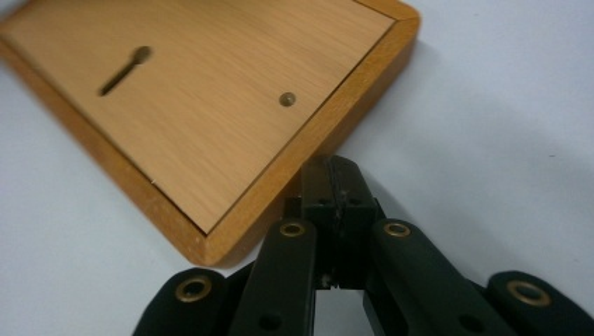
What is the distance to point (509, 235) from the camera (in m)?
0.095

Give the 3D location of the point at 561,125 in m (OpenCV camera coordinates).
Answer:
(0.092, -0.015, 0.105)

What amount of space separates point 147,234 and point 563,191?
147 mm

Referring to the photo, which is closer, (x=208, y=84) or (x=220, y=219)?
(x=220, y=219)

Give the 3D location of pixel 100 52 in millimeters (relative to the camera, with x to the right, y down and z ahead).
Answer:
(-95, -56, 146)

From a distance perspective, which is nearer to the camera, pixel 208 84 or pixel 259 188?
pixel 259 188

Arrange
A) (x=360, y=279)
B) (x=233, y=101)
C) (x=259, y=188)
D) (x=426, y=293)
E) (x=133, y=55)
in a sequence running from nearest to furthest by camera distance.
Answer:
1. (x=426, y=293)
2. (x=360, y=279)
3. (x=259, y=188)
4. (x=233, y=101)
5. (x=133, y=55)

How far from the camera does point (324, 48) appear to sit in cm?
11.9

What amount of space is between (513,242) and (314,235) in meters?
0.069

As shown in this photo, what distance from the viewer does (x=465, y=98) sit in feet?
0.382

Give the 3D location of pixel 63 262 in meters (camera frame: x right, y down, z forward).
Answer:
(-0.094, 0.038, 0.122)

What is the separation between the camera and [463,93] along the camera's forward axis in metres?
0.118

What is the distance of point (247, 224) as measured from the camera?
9.7cm

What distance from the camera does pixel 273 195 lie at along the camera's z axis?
0.091m

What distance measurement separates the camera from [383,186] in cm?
10.9

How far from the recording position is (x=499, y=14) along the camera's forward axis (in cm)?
12.9

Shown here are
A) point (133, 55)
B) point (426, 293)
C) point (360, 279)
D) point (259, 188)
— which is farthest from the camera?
point (133, 55)

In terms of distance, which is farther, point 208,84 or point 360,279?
point 208,84

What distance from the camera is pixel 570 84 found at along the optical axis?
0.362 ft

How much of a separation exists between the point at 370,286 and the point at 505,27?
12.3 centimetres

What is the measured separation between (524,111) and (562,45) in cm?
3.4

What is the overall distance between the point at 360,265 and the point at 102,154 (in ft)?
0.350
